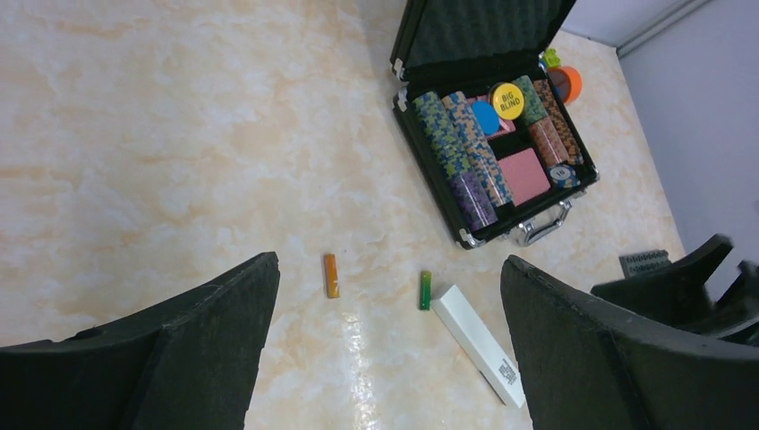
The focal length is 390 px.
<question>How far does the green battery at (425, 295) lie from the point of view of this shot? No need to be exact.</question>
<answer>43 cm</answer>
<question>Give me the depth of the black case at (470, 42). No need to be exact.</question>
<answer>50 cm</answer>
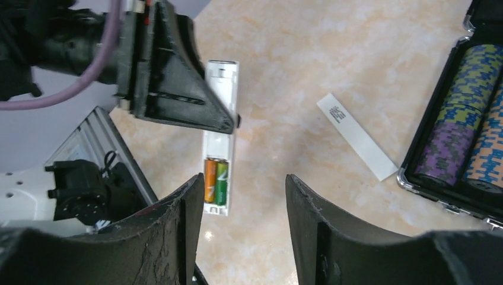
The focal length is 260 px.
<question>How far does the white printed strip at (378, 161) lie from the point of view of this shot? No need to be exact.</question>
<answer>34 cm</answer>
<question>Give me the depth of the orange-brown battery at (210, 163). No need to be exact.</question>
<answer>25 cm</answer>
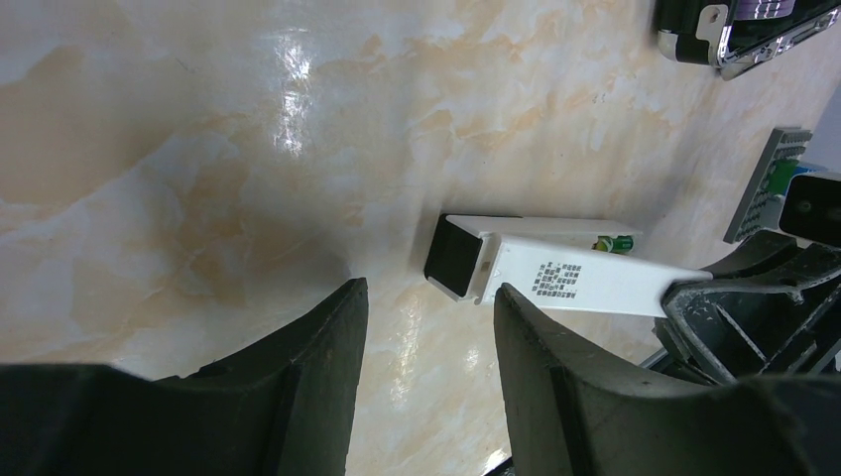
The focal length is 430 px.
<question>How far does the green battery at (620, 242) lie from the point of view of this shot? No need to be exact.</question>
<answer>23 cm</answer>
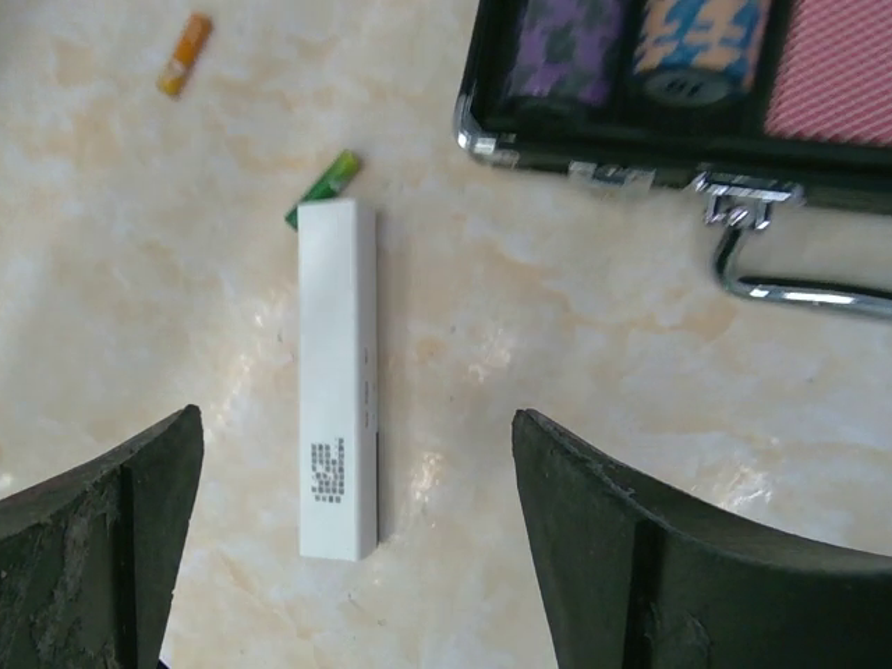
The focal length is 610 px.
<question>How far does the green battery at (336, 177) lie from the point of view of this shot? No need to be exact.</question>
<answer>28 cm</answer>
